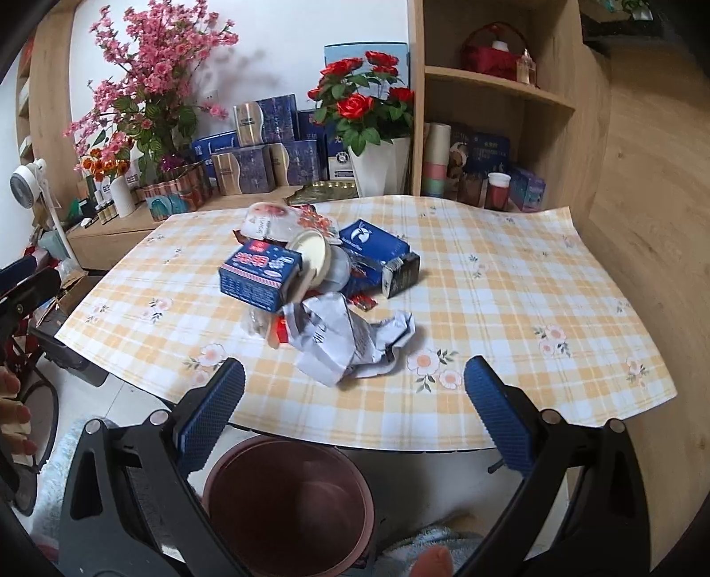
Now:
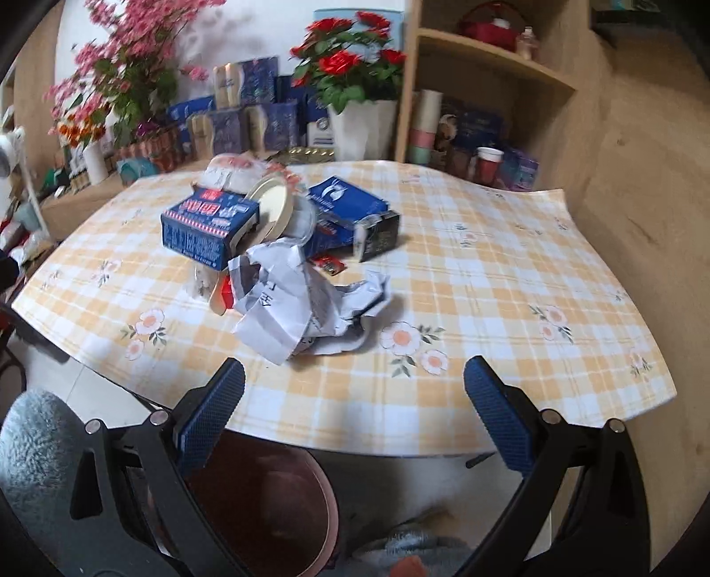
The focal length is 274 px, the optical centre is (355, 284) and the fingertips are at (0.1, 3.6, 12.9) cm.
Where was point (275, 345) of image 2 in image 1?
[328, 373]
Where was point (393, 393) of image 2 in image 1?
[418, 404]
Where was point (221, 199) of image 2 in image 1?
[267, 251]
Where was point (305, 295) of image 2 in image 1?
[349, 335]
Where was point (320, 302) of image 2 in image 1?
[360, 337]
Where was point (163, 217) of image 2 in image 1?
[221, 269]
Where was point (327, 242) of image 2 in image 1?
[360, 283]
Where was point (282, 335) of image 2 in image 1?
[332, 365]
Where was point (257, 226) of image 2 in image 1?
[300, 273]
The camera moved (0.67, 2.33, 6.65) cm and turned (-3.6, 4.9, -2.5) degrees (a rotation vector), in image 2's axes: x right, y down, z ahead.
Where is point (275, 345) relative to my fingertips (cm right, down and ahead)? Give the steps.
Match in image 1: (328, 373)
Lens distortion: too large to triangulate
Depth by eye: about 19.3 cm
Right of the camera: about -6.0 cm
Down from the camera: about 4.5 cm
Offset = (right, down, depth) - fingertips = (-6.0, 4.5, 19.3) - (0.1, 3.6, 12.9) = (-6.1, 0.9, 6.4) cm
Would the fingertips close on that exact spot? no
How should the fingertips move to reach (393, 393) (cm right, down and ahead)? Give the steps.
Match in image 1: (418, 404)
Lens distortion: small
Without the rotation = (418, 404) rotated by (3.6, -4.9, 2.5) degrees = (388, 384)
Parallax in y = 384 - 393 = -9 px, too small to triangulate
Depth by eye: about 20.8 cm
Right of the camera: about 3.1 cm
Down from the camera: about 8.8 cm
Offset = (right, down, depth) - fingertips = (3.1, 8.8, 20.8) - (0.1, 3.6, 12.9) = (3.0, 5.2, 7.9) cm
Would the fingertips close on that exact spot? no
